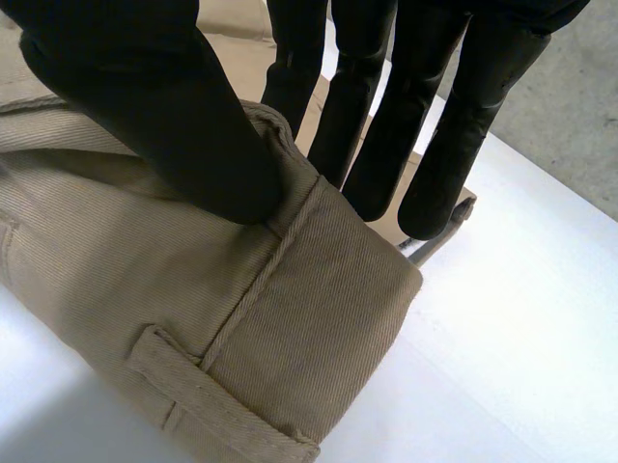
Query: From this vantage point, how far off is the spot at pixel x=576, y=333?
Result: 30.3 cm
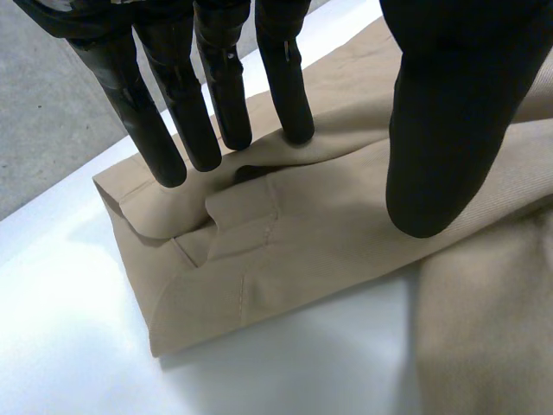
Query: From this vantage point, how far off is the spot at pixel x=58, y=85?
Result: 43.9 cm
